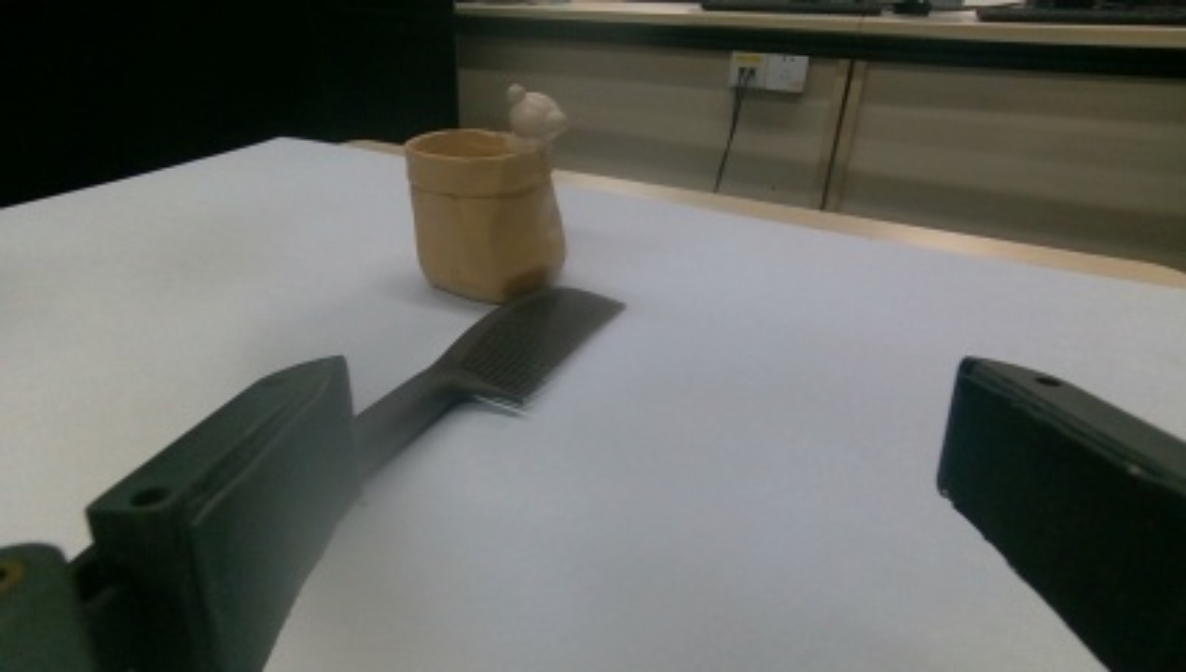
The small tan pot near (482, 197) — how wide is it in reality in millimetres? Leave out the unit.
=> 76
Give me the depth of the dark grey plastic comb near (504, 357). I need it in millimetres. Leave out the unit.
=> 272
I'd like the distance from the camera to the small tan pot near (482, 197). I need it in millimetres. Leave out the unit.
=> 301
